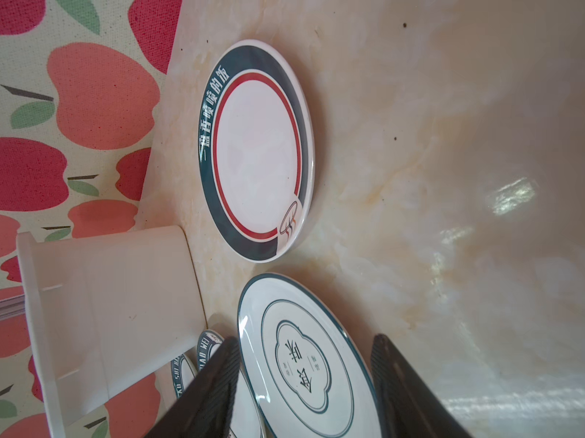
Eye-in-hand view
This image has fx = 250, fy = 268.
How far forward of the tool tip is the plate at <255, 131>, along the tool axis, in millimeters? Format: JSON -> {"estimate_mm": 184}
How far forward of the tool tip is the white plastic bin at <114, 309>, along the tool axis, in millimeters? Format: JSON -> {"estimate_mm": 164}
need to line up on the plate at <255, 131>, how much each way
Measure in millimeters. Format: JSON Count right and up as positive. -> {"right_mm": -45, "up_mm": 44}
How far do I need to slide sideways to line up with the white plastic bin, in millimeters? Format: JSON Use signs: + is right. -> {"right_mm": -238}
